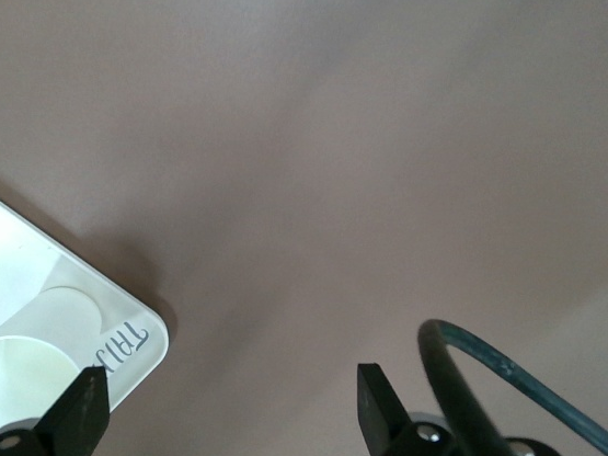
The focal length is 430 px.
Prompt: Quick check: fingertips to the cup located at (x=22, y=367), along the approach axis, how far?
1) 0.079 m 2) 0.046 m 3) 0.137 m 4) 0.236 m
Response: 3

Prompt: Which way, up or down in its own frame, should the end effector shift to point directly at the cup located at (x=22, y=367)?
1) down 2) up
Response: 1

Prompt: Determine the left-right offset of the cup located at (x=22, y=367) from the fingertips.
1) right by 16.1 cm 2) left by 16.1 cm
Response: 2

